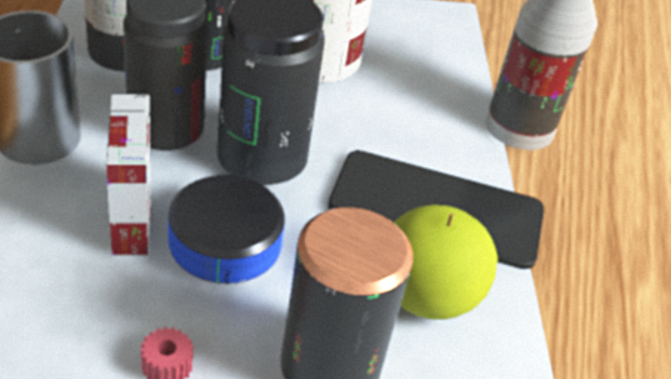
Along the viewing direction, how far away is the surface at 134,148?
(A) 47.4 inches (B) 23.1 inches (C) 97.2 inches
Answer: B
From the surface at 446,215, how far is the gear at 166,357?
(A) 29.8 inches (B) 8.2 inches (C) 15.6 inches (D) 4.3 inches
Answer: B
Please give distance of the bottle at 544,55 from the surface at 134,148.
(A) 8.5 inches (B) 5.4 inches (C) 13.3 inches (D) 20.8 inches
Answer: C
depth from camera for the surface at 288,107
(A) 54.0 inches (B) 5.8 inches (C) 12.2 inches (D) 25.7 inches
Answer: D
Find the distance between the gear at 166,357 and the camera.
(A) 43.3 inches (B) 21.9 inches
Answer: B
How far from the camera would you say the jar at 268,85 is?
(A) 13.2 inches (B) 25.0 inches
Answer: B
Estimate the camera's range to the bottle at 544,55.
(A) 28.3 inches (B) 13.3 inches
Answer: A
